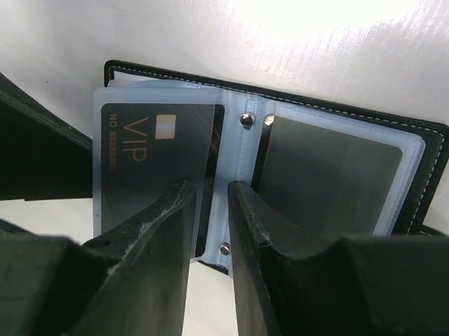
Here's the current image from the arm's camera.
**Question:** A hand sweeping in sideways from the right side of the frame would come level with which one first, the grey card at x=328, y=179 or the dark credit card marked VIP at x=158, y=146? Answer in JSON.
**Answer:** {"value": "the grey card"}

**Question:** Which way in the image would the dark credit card marked VIP at x=158, y=146 need to slide to cover the grey card at x=328, y=179, right or left? Answer in JSON.
**Answer:** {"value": "right"}

**Question:** Someone facing the camera is told to glance toward the card holder at x=422, y=148. With 12 o'clock straight ahead, should they glance nearer 9 o'clock or 3 o'clock? Answer in JSON.
**Answer:** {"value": "9 o'clock"}

